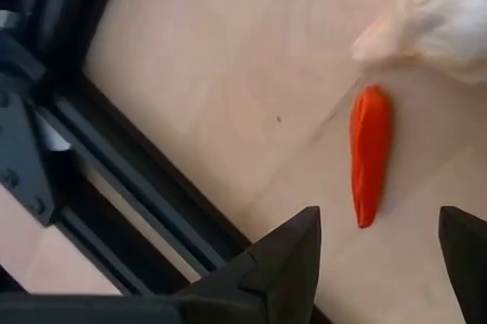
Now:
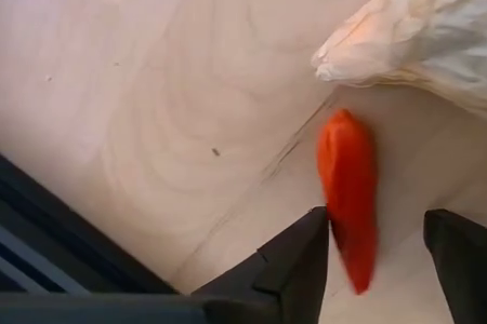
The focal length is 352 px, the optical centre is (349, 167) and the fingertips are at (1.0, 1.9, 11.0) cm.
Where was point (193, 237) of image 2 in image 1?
[256, 186]
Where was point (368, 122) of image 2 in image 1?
[390, 95]
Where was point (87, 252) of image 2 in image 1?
[183, 196]
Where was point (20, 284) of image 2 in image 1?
[133, 225]
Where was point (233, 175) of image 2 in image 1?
[289, 137]
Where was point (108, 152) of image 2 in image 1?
[204, 122]
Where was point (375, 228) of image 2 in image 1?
[384, 179]
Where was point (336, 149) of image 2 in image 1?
[363, 116]
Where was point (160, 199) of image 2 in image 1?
[236, 157]
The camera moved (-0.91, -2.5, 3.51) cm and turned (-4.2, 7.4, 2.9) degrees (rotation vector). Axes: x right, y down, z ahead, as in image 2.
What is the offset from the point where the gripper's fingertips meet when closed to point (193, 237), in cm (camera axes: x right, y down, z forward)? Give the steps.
Same point in image 1: (256, 186)
Lens distortion: small
Corrected for the turn = (256, 186) rotated by (4.2, -7.4, -2.9) degrees = (206, 166)
Shift in y = 166 - 237 = -71 px
Pixels from centre = 166 - 167 = -1 px
Depth = (focal length * move down - pixels from centre * move ahead) / shift = (352 * (-2.5) - (-1) * 3.51) / (-71) = (-880 - (-3.51)) / (-71) = -876.49 / (-71) = 12.3 cm
Right of the camera = (x - centre x) * depth / focal length = (193 - 349) * 12.3 / 352 = -5.5 cm
Down from the camera = (y - centre y) * depth / focal length = (237 - 167) * 12.3 / 352 = 2.4 cm
From the fingertips = (right, down, depth) - fingertips = (-5.5, 2.4, 12.3) - (1.0, 1.9, 11.0) = (-6.5, 0.5, 1.3) cm
If I closed now, would that point be between the fingertips? no
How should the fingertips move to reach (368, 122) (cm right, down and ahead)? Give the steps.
Same point in image 1: (390, 95)
Lens distortion: small
Corrected for the turn = (390, 95) rotated by (4.2, -7.4, -2.9) degrees = (340, 67)
Shift in y = 67 - 122 = -55 px
Pixels from centre = 67 - 167 = -100 px
Depth = (focal length * move down - pixels from centre * move ahead) / shift = (352 * (-2.5) - (-100) * 3.51) / (-55) = (-880 - (-351)) / (-55) = -529 / (-55) = 9.6 cm
Right of the camera = (x - centre x) * depth / focal length = (368 - 349) * 9.6 / 352 = 0.5 cm
Down from the camera = (y - centre y) * depth / focal length = (122 - 167) * 9.6 / 352 = -1.2 cm
From the fingertips = (right, down, depth) - fingertips = (0.5, -1.2, 9.6) - (1.0, 1.9, 11.0) = (-0.5, -3.1, -1.4) cm
If I closed now, would that point be between the fingertips? no
